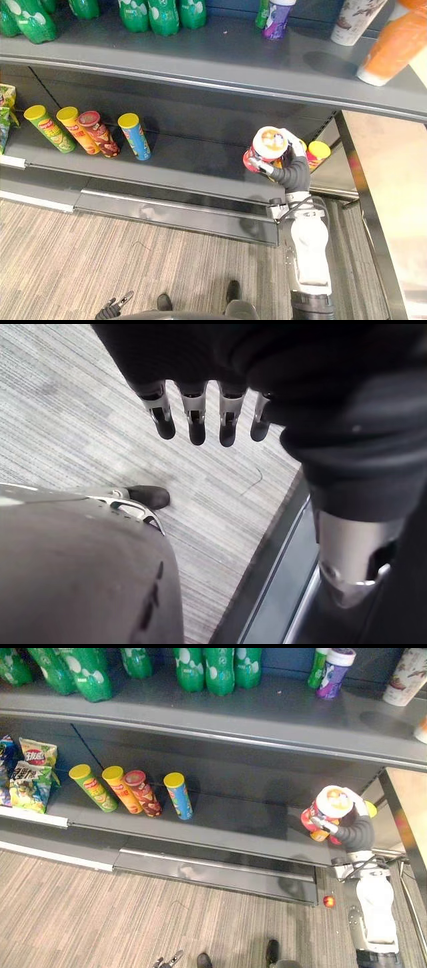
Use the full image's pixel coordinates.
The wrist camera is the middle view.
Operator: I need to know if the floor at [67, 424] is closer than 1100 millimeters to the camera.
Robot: yes
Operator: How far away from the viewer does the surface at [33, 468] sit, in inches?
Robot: 19.3 inches
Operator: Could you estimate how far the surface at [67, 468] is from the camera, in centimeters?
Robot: 50.8 centimeters
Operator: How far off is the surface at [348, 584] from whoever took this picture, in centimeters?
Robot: 8.1 centimeters
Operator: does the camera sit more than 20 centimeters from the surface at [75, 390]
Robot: yes
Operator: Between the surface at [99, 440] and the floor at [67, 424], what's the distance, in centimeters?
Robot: 8.2 centimeters
